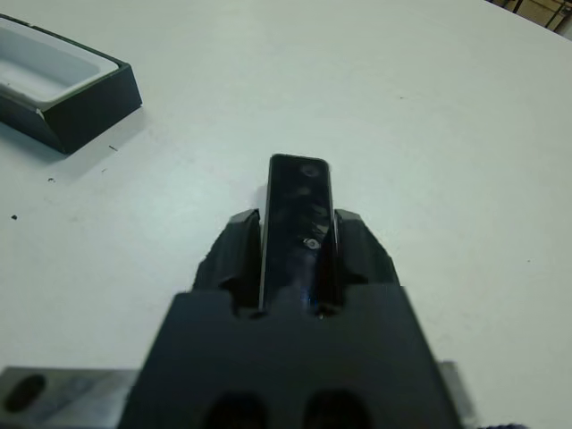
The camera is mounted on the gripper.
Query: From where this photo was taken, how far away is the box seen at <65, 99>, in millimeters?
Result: Close to 128 mm.
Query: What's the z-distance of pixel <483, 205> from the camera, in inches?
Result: About 6.6 in from the camera.
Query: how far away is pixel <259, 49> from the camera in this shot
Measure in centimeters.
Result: I'd estimate 22.2 cm.
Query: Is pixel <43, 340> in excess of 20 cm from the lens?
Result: no
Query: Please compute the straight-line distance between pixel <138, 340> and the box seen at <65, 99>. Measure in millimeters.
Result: I get 121 mm.
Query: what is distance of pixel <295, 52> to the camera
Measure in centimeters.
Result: Depth: 22.8 cm.
